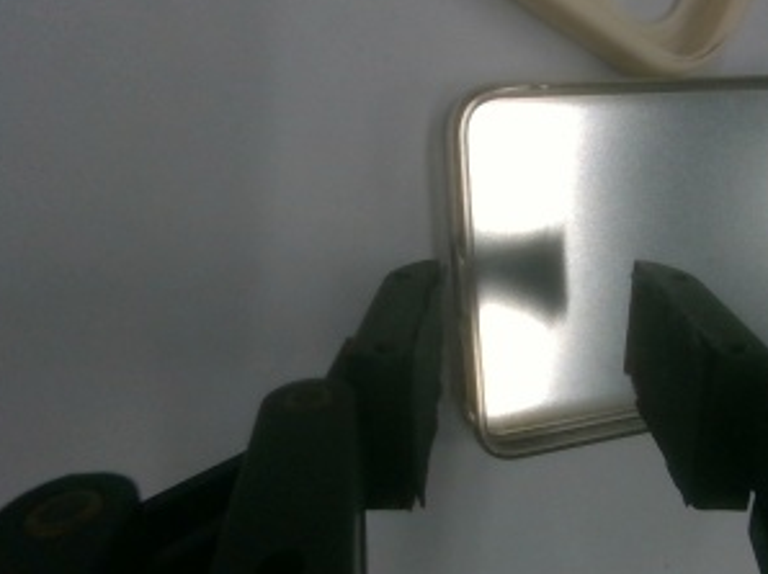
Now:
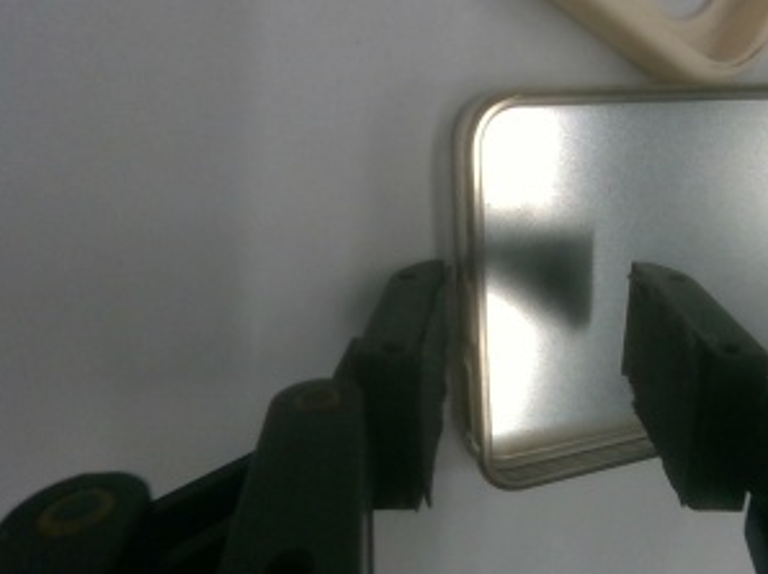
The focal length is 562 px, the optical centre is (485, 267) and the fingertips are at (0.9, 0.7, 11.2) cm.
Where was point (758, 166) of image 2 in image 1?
[734, 155]
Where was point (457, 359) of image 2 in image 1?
[453, 352]
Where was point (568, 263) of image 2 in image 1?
[556, 249]
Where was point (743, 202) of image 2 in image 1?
[721, 190]
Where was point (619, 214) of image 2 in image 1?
[602, 201]
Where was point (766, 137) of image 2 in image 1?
[739, 128]
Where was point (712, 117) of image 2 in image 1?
[686, 108]
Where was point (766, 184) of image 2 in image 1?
[743, 173]
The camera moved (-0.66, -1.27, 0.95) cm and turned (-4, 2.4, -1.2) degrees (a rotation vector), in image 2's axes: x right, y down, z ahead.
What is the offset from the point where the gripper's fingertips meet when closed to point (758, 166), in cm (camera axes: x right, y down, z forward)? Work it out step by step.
Same point in image 1: (734, 155)
Lens distortion: small
With the camera's turn undone = (734, 155) rotated by (4, -2.4, 1.2) degrees = (713, 121)
Parallax in x = 713 - 758 = -45 px
Pixels from centre = 713 - 485 = 228 px
Depth = (focal length · move right - pixels from centre · move ahead) / parallax = (562 · (-0.66) - 228 · 0.95) / (-45) = (-370.92 - 216.6) / (-45) = -587.52 / (-45) = 13.1 cm
Right of the camera = (x - centre x) · depth / focal length = (758 - 485) · 13.1 / 562 = 6.4 cm
Down from the camera = (y - centre y) · depth / focal length = (166 - 267) · 13.1 / 562 = -2.4 cm
From the fingertips = (right, down, depth) - fingertips = (6.4, -2.4, 13.1) - (0.9, 0.7, 11.2) = (5.5, -3.1, 1.9) cm
Between the fingers? no
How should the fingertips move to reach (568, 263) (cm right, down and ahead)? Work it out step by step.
Same point in image 1: (556, 249)
Lens distortion: small
With the camera's turn undone = (556, 249) rotated by (4, -2.4, 1.2) degrees = (533, 211)
Parallax in y = 211 - 263 = -52 px
Pixels from centre = 211 - 267 = -56 px
Depth = (focal length · move down - pixels from centre · move ahead) / parallax = (562 · (-1.27) - (-56) · 0.95) / (-52) = (-713.74 - (-53.2)) / (-52) = -660.54 / (-52) = 12.7 cm
Right of the camera = (x - centre x) · depth / focal length = (568 - 485) · 12.7 / 562 = 1.9 cm
Down from the camera = (y - centre y) · depth / focal length = (263 - 267) · 12.7 / 562 = -0.1 cm
From the fingertips = (right, down, depth) - fingertips = (1.9, -0.1, 12.7) - (0.9, 0.7, 11.2) = (1.0, -0.8, 1.5) cm
Between the fingers? no
